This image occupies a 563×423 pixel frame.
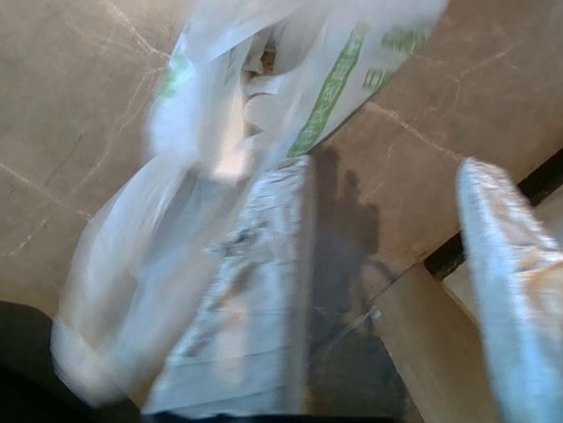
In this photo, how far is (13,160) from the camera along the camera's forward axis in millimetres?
510

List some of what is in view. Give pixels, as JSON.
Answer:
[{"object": "blurred bag", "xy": [280, 50]}]

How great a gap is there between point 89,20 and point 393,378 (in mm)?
509

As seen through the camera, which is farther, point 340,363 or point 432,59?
point 340,363

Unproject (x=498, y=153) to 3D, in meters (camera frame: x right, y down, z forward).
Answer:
(0.248, -0.066, 0.561)

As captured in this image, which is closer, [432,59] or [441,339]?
[441,339]

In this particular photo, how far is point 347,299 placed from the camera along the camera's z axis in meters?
0.59

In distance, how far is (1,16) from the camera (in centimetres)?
47.7

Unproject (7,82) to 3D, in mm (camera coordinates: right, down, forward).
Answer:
(-245, -117, 491)

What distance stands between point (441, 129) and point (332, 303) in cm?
23.0

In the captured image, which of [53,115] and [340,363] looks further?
[340,363]

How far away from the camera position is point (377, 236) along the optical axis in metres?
0.57

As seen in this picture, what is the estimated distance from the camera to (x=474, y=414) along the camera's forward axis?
0.36m

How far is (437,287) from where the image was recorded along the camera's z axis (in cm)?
52.9

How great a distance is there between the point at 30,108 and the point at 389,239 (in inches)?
14.96

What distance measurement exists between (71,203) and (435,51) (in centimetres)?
39.7

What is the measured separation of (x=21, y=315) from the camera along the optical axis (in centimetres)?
55.0

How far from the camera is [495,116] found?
547 millimetres
